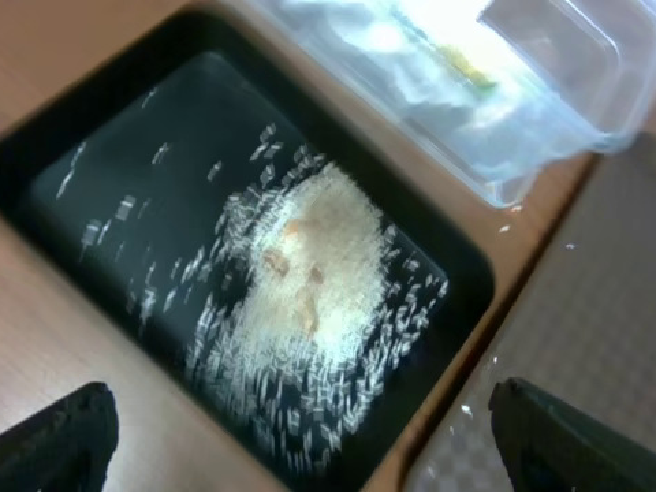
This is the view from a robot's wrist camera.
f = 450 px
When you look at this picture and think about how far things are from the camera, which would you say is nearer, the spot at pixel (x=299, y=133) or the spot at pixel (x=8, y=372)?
the spot at pixel (x=8, y=372)
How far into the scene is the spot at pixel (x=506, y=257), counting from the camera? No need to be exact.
about 0.35 m
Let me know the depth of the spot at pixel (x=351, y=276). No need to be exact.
about 0.30 m
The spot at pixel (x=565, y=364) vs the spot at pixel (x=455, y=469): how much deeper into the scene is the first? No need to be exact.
about 0.05 m
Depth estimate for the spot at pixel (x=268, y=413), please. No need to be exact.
about 0.27 m
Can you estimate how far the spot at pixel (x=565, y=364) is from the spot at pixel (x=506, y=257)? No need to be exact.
about 0.09 m
